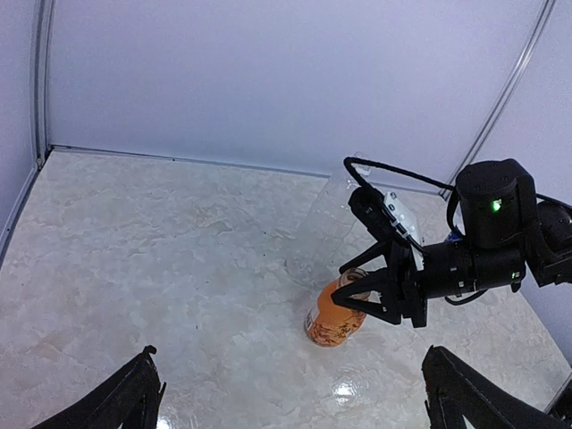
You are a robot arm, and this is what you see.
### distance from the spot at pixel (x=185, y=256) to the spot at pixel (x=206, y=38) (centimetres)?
It's about 38.5 centimetres.

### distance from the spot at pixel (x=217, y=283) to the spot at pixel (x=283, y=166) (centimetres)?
It's about 40.4 centimetres.

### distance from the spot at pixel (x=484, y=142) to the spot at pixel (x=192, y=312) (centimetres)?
It's about 101.9 centimetres.

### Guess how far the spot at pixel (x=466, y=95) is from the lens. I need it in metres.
Around 0.771 metres.

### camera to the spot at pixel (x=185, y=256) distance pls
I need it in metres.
Close to 0.433 metres.

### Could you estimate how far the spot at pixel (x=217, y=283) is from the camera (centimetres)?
It's 41.8 centimetres away.

